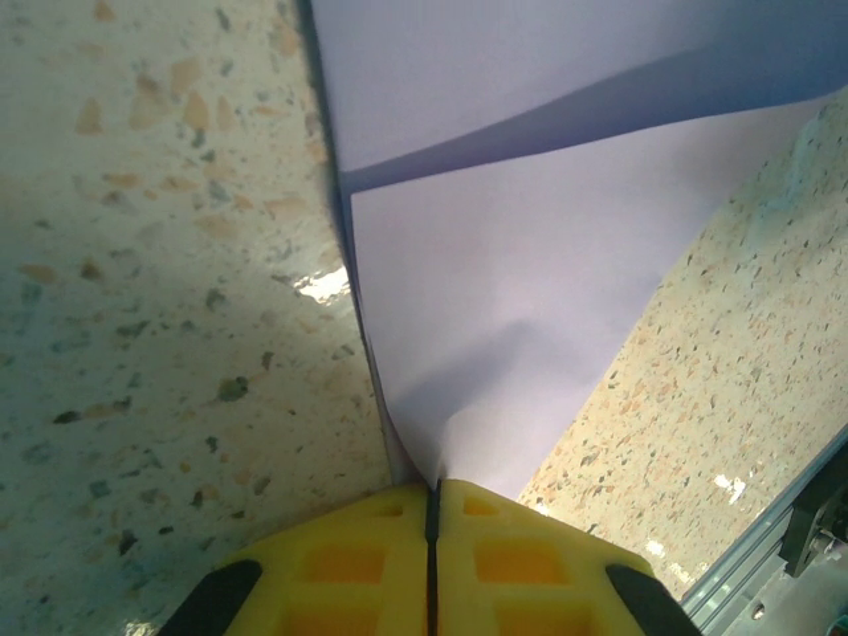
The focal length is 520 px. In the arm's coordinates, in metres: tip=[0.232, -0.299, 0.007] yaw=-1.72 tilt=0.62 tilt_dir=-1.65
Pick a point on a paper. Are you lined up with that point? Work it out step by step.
Paper: at (505, 277)
Where the gripper would land if lowered vertically: (428, 503)
Gap right in the image ~ 0.013 m
Gap up in the image ~ 0.041 m
Image right, in the arm's axes = (cos(yaw), sin(yaw)) = (cos(-1.72), sin(-1.72)) = (-0.149, -0.989)
Image up, in the arm's axes = (-sin(yaw), cos(yaw)) = (0.989, -0.149)
Move = gap right * image right + gap up * image up = 0.013 * (-0.149, -0.989) + 0.041 * (0.989, -0.149) = (0.039, -0.019) m
Goal = tip + move = (0.232, -0.299) + (0.039, -0.019) = (0.271, -0.318) m
Distance to move = sqrt(0.039**2 + (-0.019)**2) = 0.043 m
Lined up (within 0.02 m)? 0.043 >= 0.02, so no
